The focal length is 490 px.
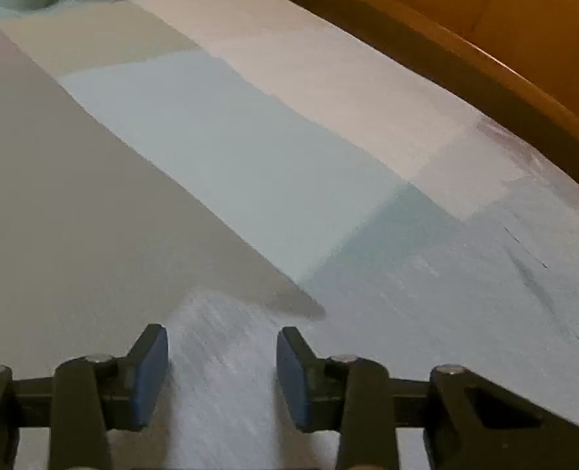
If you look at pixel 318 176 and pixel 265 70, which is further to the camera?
pixel 265 70

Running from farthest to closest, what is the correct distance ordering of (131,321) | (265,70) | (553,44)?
(553,44)
(265,70)
(131,321)

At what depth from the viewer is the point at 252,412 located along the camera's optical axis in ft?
0.606

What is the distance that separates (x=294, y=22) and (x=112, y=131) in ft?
1.331

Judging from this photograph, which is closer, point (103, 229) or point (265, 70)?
point (103, 229)

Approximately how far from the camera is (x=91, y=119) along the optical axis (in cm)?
30.7

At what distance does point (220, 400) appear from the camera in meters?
0.184

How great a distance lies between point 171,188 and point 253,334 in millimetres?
117

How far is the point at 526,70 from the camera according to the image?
587 millimetres

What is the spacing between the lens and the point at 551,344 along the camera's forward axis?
0.289 meters

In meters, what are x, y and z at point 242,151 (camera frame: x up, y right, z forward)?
(0.059, -0.033, 0.341)

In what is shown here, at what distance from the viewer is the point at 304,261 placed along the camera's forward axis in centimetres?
28.0

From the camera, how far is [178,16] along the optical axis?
1.641 feet

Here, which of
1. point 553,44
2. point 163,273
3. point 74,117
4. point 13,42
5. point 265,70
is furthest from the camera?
point 553,44

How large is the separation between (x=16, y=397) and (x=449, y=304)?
0.822 feet

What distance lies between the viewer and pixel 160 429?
0.545 ft

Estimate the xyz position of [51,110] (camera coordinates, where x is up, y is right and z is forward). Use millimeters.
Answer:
(86, -162, 299)

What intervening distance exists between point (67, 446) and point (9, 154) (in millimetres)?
246

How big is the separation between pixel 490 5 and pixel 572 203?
29.1 centimetres

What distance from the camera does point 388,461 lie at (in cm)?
6.6

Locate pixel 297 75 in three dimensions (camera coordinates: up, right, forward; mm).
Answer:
(164, 11, 483)

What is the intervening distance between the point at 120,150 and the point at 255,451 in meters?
0.207

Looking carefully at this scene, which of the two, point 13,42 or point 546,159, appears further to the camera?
point 546,159
